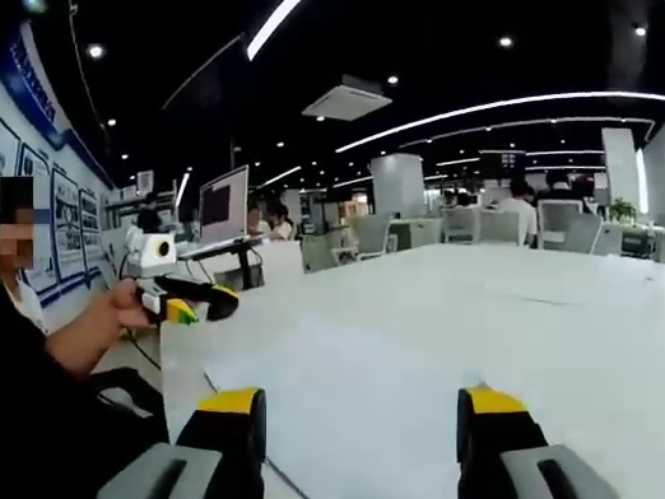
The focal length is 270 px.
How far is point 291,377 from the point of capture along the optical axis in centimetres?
27.9

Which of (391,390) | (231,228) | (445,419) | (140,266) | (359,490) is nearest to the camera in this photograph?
(359,490)

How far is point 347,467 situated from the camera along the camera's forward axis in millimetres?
143

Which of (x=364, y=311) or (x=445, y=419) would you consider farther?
(x=364, y=311)

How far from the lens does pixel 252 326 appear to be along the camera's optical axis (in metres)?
0.454

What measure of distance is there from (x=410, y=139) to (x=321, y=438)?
6.121m

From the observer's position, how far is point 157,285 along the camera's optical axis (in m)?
0.327

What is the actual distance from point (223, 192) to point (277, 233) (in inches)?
71.32

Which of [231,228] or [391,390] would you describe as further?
[231,228]

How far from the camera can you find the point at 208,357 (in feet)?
1.114

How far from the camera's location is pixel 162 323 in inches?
19.59

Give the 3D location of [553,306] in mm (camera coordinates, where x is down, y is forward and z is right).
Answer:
(91, 338, 377)

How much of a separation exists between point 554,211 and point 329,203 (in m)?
4.261

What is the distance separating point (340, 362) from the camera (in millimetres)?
304

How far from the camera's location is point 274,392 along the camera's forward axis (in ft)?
0.817

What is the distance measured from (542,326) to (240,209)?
85.3 centimetres

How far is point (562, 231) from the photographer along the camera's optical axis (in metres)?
1.645

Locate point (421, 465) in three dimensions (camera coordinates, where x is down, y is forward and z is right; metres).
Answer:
(0.149, 0.133, 0.057)

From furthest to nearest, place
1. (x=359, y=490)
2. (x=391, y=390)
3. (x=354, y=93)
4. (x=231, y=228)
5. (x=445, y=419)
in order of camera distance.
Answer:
(x=354, y=93) → (x=231, y=228) → (x=391, y=390) → (x=445, y=419) → (x=359, y=490)

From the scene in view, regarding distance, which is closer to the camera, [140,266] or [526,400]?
[526,400]

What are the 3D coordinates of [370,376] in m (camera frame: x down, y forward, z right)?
(0.136, 0.265, 0.039)

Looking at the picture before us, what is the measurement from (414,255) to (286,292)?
55.7 cm

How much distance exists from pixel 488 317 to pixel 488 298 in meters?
0.097
